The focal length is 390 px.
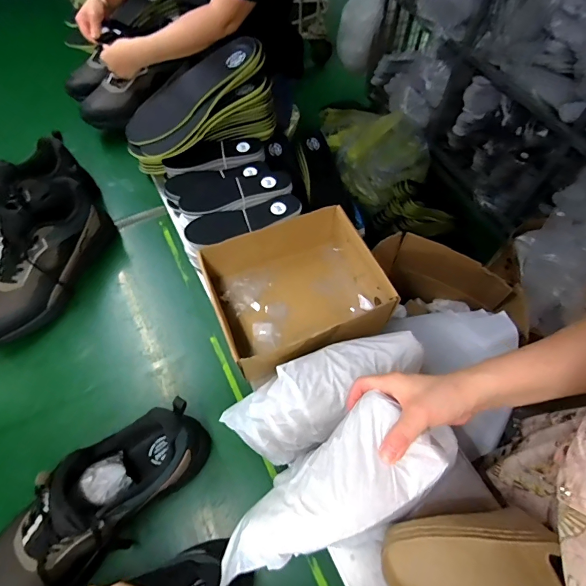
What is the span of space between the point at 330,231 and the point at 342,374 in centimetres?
29.8

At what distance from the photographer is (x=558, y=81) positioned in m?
1.14

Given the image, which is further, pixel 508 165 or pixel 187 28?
pixel 508 165

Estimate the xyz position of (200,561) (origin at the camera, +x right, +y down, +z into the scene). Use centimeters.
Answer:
(-10.3, 30.0, 43.4)

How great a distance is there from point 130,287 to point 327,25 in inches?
77.92

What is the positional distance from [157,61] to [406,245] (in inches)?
30.07

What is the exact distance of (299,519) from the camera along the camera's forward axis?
354 mm

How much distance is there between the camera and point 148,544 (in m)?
0.53

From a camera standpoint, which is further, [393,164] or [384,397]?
[393,164]

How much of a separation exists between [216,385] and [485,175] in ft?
4.33

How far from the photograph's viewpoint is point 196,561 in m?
0.43

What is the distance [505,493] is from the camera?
24.68 inches

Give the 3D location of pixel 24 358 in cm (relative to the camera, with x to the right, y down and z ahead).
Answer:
(-46.4, 11.4, 67.1)

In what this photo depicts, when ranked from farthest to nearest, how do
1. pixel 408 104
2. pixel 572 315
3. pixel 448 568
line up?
1. pixel 408 104
2. pixel 572 315
3. pixel 448 568

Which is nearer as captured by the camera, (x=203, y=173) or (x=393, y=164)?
(x=203, y=173)

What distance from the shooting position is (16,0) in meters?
1.18

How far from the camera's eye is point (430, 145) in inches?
62.44

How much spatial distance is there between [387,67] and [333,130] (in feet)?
1.14

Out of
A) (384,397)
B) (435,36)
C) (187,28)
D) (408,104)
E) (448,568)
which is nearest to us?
(384,397)

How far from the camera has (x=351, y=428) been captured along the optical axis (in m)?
0.40

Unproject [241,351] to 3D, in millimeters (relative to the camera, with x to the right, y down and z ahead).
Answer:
(-84, 95, 636)

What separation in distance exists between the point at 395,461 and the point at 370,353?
0.17m

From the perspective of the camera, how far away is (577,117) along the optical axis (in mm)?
1082
